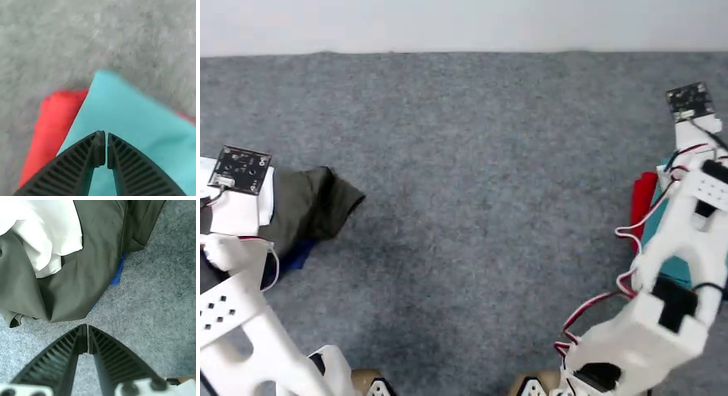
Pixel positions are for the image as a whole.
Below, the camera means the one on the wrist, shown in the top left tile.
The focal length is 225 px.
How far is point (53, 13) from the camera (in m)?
0.190
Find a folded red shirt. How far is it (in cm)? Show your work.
Pixel: (51, 131)
Endpoints: (35, 129), (62, 142)
Span in the image = √((62 − 35)² + (142 − 129)²) = 30 px
Physical span ≈ 2.3 cm
Distance = focal length × physical span / span in the image = 225 × 2.3 / 30 = 17.2 cm
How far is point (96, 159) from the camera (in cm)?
12.0
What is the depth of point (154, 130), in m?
0.194
